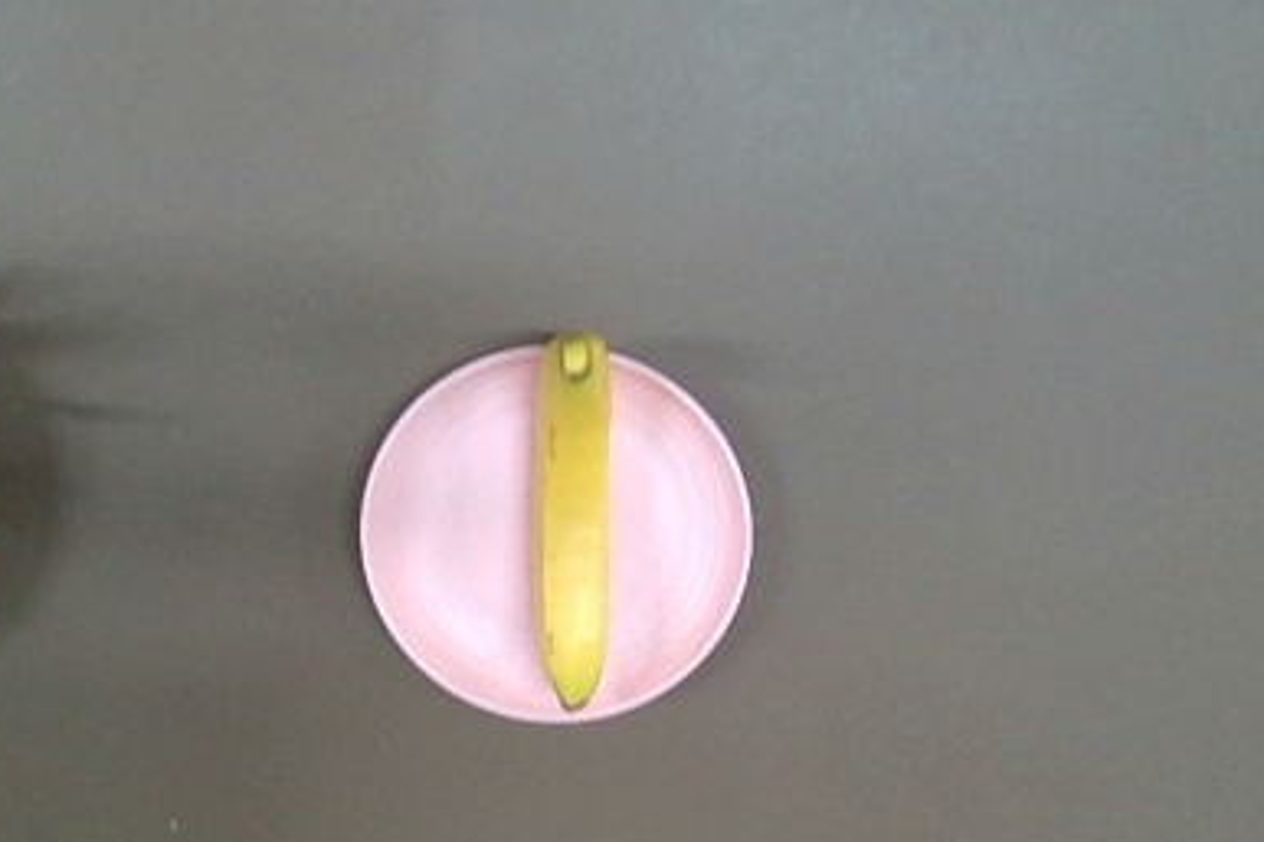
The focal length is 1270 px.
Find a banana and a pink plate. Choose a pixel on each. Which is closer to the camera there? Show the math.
Banana: pixel (577, 365), depth ≈ 58.1 cm
Pink plate: pixel (446, 493), depth ≈ 64.7 cm
Depths: 58.1 < 64.7
Answer: banana
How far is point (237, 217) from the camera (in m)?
0.626
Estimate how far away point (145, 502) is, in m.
0.659
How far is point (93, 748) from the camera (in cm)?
69.1
